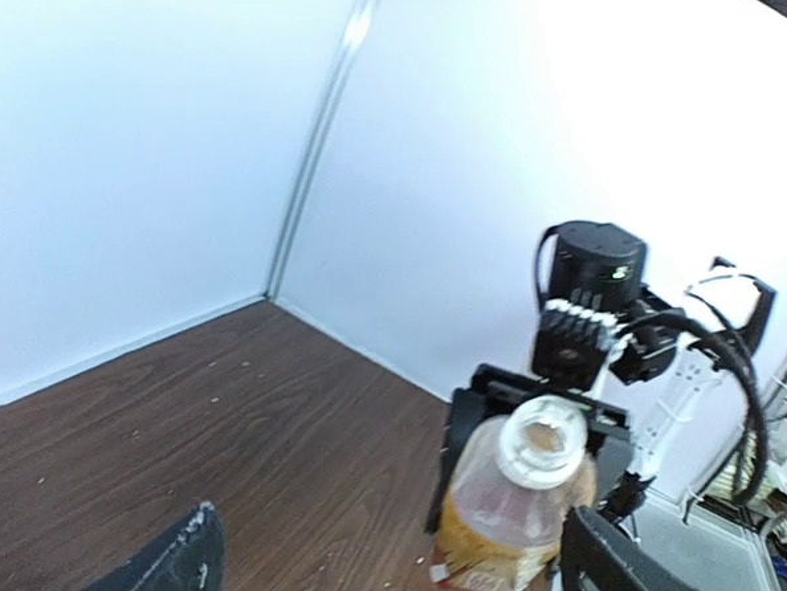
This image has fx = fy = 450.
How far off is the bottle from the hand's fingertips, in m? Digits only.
0.076
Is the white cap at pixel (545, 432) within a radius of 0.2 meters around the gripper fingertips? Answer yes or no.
Yes
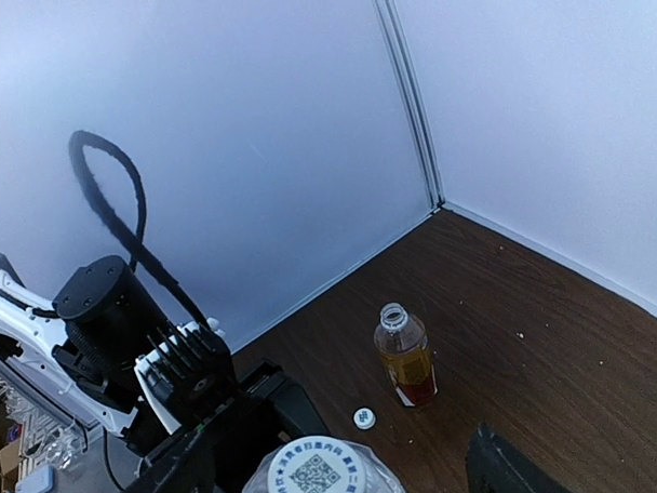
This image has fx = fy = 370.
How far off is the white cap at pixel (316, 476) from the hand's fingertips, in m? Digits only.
0.011
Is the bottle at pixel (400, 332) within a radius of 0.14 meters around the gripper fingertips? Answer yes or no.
No
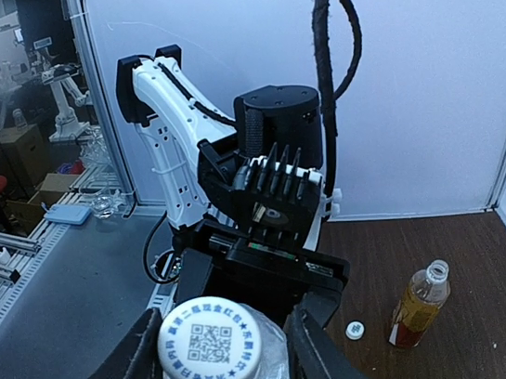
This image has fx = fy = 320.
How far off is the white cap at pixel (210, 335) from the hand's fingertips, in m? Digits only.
0.019
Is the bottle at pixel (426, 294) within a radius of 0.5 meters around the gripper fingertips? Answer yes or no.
Yes
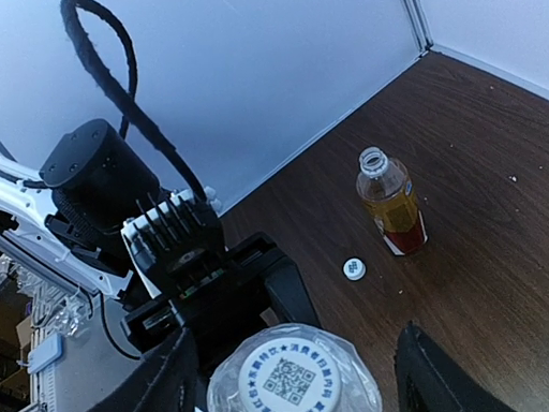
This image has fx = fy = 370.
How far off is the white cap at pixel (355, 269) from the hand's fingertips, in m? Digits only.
0.434
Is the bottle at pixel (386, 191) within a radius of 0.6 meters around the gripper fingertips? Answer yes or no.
Yes
